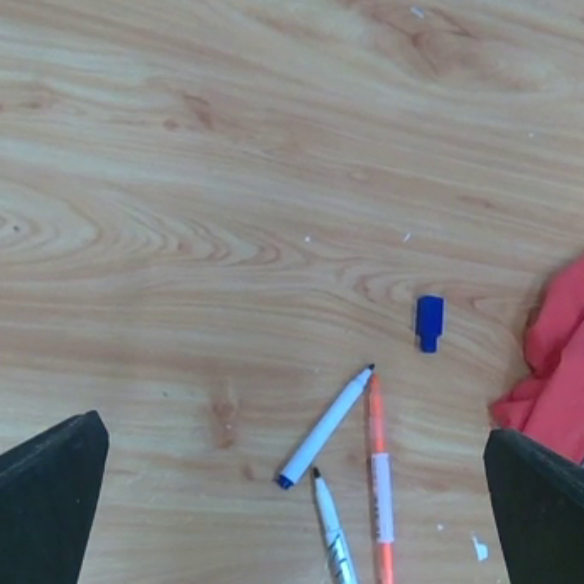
> Please report the left/right offset of the orange pen near x=380, y=461 from the gripper.
(A) right 4.6 cm
(B) left 4.6 cm
A
> The blue cap near x=429, y=306, left of the hand or right of it?
(A) left
(B) right
B
